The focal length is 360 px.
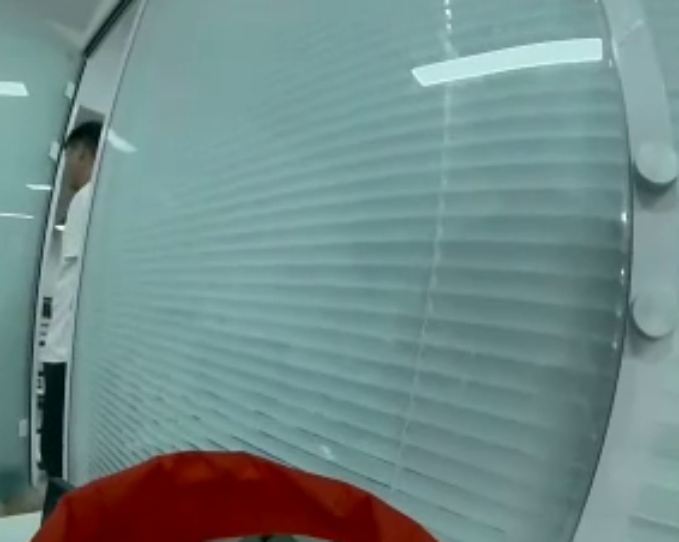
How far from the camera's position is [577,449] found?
213mm

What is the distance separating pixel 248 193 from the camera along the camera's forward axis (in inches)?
18.60

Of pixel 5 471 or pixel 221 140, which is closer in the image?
pixel 221 140

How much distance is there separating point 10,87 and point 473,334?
2111 millimetres

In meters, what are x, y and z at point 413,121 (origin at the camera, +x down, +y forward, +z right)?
(-0.144, 0.352, 0.072)

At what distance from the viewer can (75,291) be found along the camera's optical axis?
825mm

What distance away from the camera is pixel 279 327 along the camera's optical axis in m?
0.393

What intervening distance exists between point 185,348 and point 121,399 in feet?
0.870

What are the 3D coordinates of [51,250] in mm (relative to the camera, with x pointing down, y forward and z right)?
(-168, 1437, -1363)

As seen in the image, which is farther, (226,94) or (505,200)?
(226,94)

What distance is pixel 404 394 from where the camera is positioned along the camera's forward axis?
0.972 feet

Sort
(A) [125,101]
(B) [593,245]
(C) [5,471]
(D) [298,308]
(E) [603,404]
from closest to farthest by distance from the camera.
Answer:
(E) [603,404]
(B) [593,245]
(D) [298,308]
(A) [125,101]
(C) [5,471]

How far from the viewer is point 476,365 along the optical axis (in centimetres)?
27.0

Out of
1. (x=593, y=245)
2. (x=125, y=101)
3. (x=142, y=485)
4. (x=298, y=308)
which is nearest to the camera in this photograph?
(x=142, y=485)

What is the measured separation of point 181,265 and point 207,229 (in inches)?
3.10

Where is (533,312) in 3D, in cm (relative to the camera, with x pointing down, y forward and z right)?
(2.6, 25.7, 14.3)

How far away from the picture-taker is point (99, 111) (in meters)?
1.633

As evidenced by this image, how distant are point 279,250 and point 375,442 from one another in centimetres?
23.6

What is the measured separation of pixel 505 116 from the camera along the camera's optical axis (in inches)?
11.89

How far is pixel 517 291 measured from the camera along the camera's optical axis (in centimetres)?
26.7

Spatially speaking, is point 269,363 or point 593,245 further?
point 269,363

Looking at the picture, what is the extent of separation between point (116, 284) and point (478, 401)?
718 mm

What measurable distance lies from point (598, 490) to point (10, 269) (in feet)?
6.565
